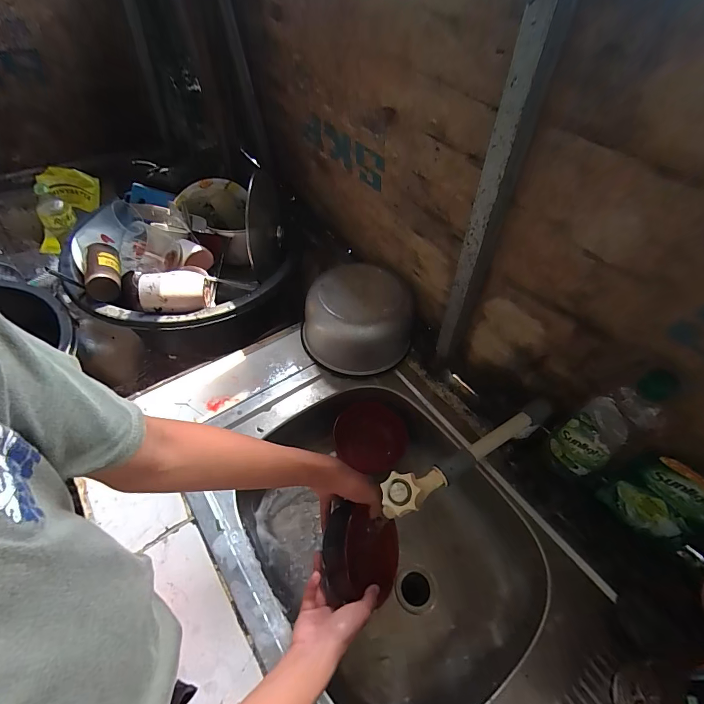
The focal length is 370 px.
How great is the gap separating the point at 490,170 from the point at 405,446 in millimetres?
506

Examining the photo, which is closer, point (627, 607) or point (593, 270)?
point (593, 270)

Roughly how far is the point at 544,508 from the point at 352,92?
30.68 inches

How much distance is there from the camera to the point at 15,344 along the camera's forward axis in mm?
213

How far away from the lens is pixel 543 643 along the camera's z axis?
486 mm

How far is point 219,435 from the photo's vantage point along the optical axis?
0.387 metres

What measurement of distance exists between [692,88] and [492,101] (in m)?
0.190

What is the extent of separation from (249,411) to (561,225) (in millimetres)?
562

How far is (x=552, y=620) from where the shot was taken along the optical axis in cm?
50.3

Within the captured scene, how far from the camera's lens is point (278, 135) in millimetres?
1011

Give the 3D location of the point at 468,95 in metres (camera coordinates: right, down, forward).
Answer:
(0.143, -0.315, 0.448)

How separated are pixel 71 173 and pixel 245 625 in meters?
1.309

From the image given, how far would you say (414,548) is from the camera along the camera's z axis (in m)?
0.672

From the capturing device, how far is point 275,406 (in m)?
0.678

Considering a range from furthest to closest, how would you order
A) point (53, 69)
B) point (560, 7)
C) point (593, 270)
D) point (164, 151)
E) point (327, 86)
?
point (164, 151)
point (53, 69)
point (327, 86)
point (593, 270)
point (560, 7)

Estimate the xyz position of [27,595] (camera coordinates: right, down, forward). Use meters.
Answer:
(-0.157, 0.118, 0.177)

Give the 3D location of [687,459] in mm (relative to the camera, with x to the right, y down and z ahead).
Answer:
(421, 135, 459)

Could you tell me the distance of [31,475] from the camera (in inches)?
8.79

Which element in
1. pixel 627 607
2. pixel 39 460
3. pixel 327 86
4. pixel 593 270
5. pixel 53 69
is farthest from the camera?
pixel 53 69

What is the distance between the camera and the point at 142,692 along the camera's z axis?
0.254 meters

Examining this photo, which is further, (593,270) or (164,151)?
(164,151)

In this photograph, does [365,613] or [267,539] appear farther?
[267,539]

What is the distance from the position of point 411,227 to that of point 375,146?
15.2cm
